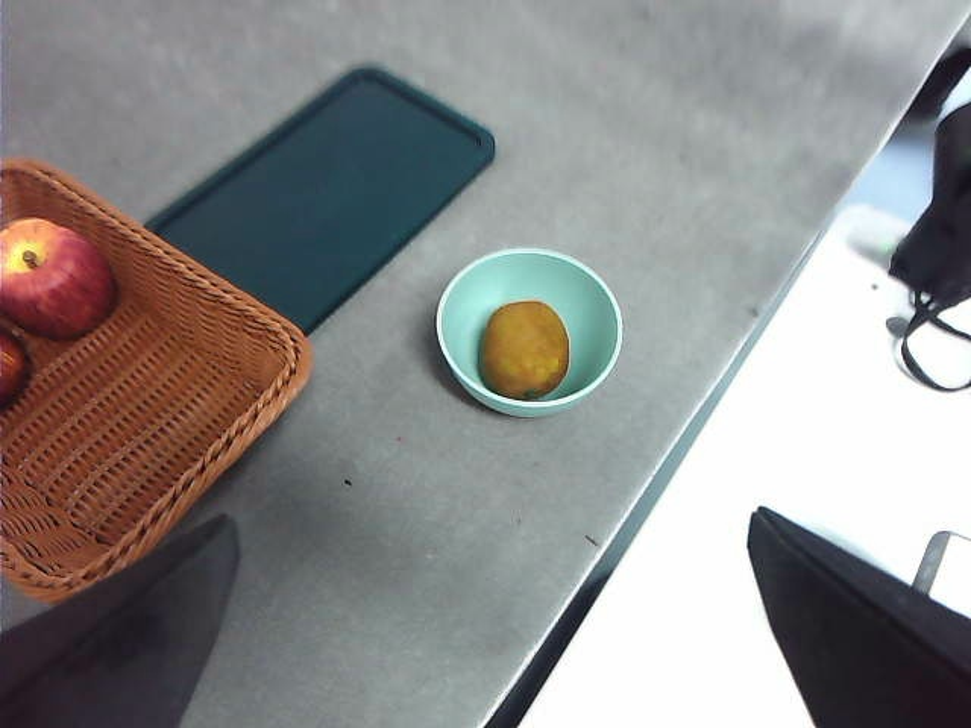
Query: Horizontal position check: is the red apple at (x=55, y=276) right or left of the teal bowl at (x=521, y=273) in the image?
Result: left
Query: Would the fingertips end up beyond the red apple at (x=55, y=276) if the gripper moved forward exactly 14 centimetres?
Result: no
